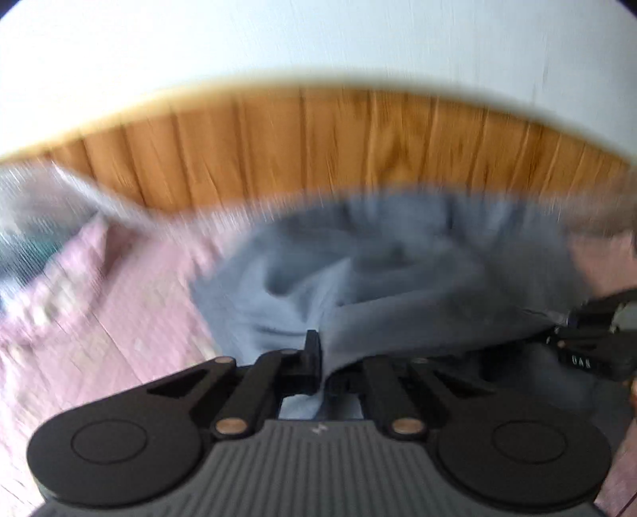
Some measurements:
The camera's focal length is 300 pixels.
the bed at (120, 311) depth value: 33.8cm
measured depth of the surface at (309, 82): 33.0cm
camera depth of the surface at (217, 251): 41.5cm
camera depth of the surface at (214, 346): 31.2cm
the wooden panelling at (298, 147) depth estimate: 39.3cm
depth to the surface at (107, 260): 38.4cm
